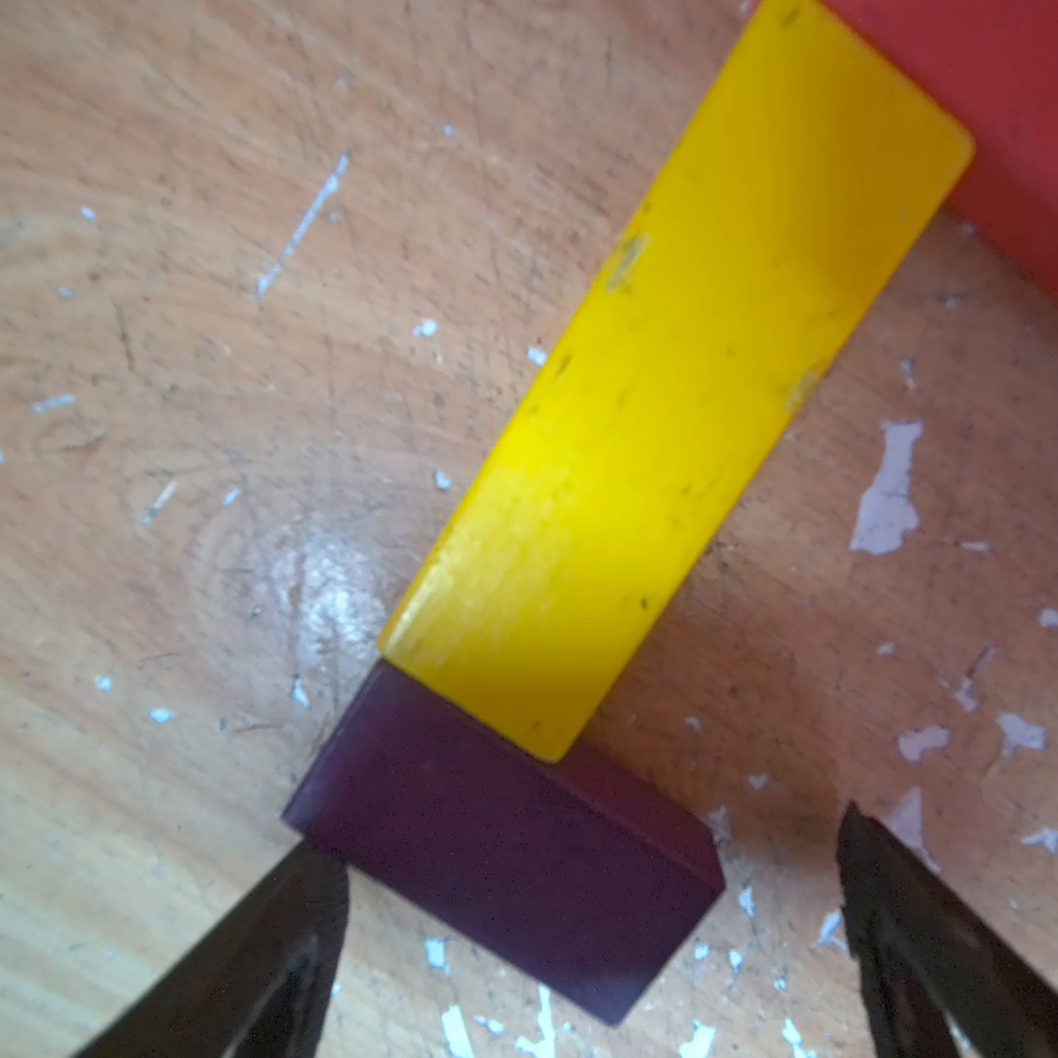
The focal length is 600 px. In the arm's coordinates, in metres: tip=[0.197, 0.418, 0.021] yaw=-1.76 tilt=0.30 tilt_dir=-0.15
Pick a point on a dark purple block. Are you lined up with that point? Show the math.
Dark purple block: at (499, 870)
Going straight down, the gripper lands at: (598, 857)
Error right in the image ≈ -0.015 m
Error up in the image ≈ 0.004 m
Image right, in the arm's axes = (cos(yaw), sin(yaw)) = (cos(-1.76), sin(-1.76)) = (-0.188, -0.982)
Image up, in the arm's axes = (-sin(yaw), cos(yaw)) = (0.982, -0.188)
Move = error right × image right + error up × image up = -0.015 × (-0.188, -0.982) + 0.004 × (0.982, -0.188) = (0.007, 0.014) m
New position = tip + move = (0.197, 0.418) + (0.007, 0.014) = (0.204, 0.432) m
Length of the move = √(0.007² + 0.014²) = 0.016 m
Lined up (within 0.02 m)? 0.016 < 0.02, so yes
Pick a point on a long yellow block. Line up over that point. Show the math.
Long yellow block: at (671, 403)
Going straight down, the gripper lands at: (598, 857)
Error right in the image ≈ 0.009 m
Error up in the image ≈ 0.067 m
Image right, in the arm's axes = (cos(yaw), sin(yaw)) = (cos(-1.76), sin(-1.76)) = (-0.188, -0.982)
Image up, in the arm's axes = (-sin(yaw), cos(yaw)) = (0.982, -0.188)
Move = error right × image right + error up × image up = 0.009 × (-0.188, -0.982) + 0.067 × (0.982, -0.188) = (0.064, -0.021) m
New position = tip + move = (0.197, 0.418) + (0.064, -0.021) = (0.261, 0.397) m
Length of the move = √(0.064² + (-0.021)²) = 0.067 m
Lined up to begin with (within 0.02 m)? 0.067 ≥ 0.02, so no
